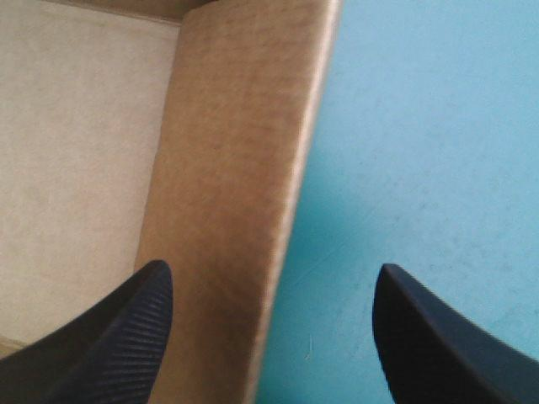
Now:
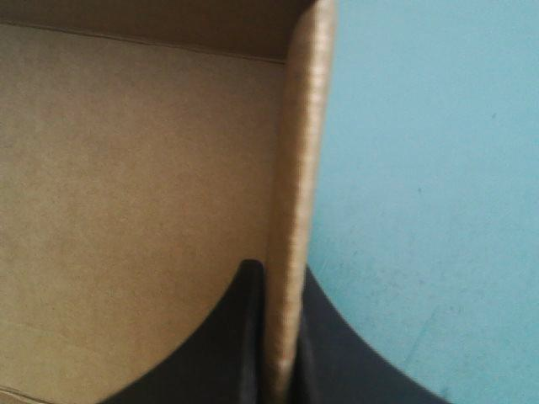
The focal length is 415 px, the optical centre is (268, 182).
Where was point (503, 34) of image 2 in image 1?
out of view
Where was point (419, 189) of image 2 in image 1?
[521, 127]
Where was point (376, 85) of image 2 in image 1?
out of view
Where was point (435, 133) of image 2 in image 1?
out of view
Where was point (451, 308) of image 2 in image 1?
[518, 304]
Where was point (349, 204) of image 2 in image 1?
[409, 131]
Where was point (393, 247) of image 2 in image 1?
[459, 205]
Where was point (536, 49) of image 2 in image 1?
out of view
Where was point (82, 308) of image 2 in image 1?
out of view
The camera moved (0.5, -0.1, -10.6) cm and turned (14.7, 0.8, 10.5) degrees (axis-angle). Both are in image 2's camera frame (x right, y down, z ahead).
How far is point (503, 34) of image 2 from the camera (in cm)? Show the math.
In image 1: out of view, so can't triangulate
Depth by eye ≈ 34.6 cm
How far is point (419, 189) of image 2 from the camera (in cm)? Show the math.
In image 1: (521, 127)
Lens distortion: small
Corrected for the turn = (521, 127) rotated by (-14.7, -0.8, -10.5) degrees = (505, 190)
Shift in x = 505 − 419 = 86 px
Pixels from centre = 505 − 268 = 237 px
Depth = (focal length × move right − pixels from centre × move ahead) / shift = (415 × 0.5 − 237 × (-10.6)) / 86 = (207.5 − (-2512.2)) / 86 = 2719.7 / 86 = 31.6 cm
